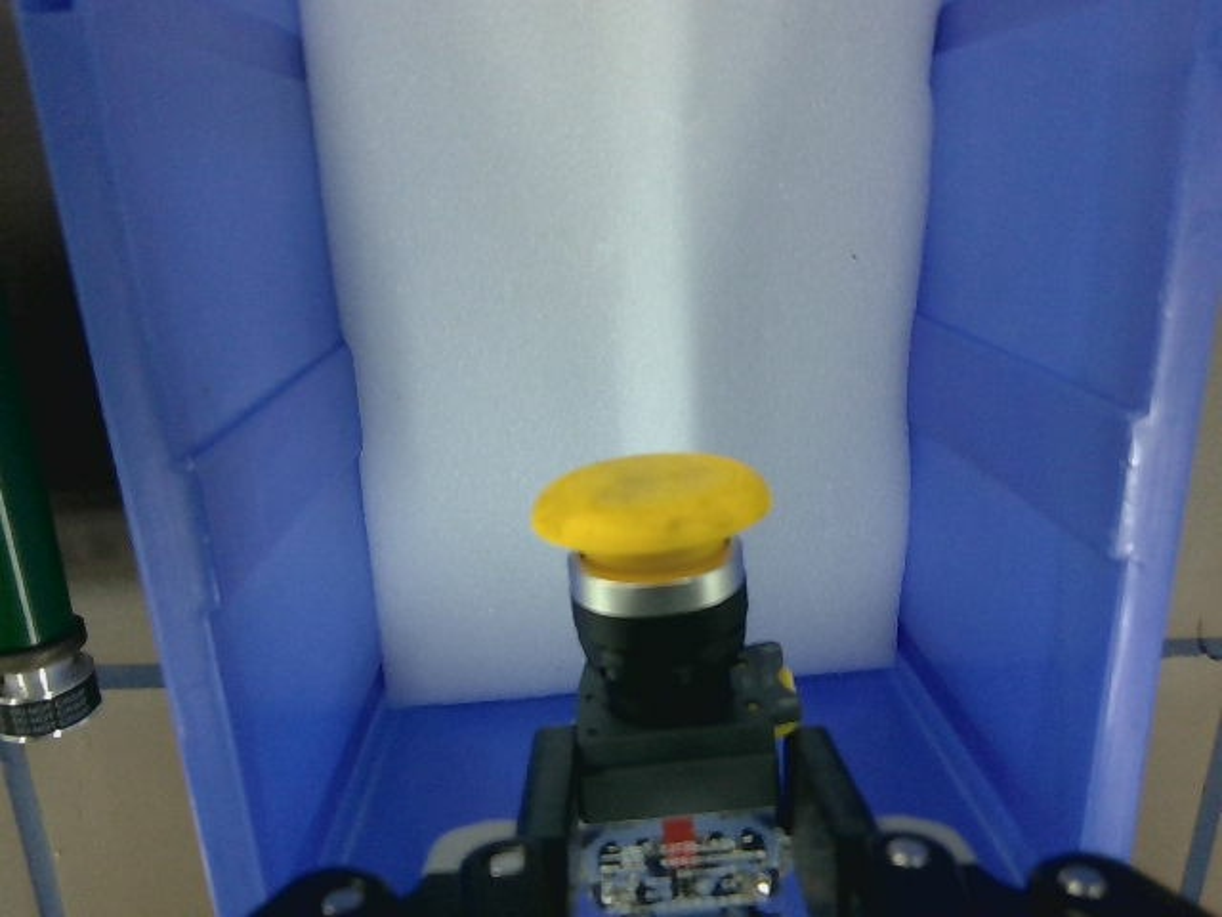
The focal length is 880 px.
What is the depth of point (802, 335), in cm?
27.8
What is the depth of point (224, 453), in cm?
18.5
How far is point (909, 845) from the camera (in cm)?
11.2
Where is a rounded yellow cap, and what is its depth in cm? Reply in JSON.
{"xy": [642, 516], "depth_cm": 14.1}
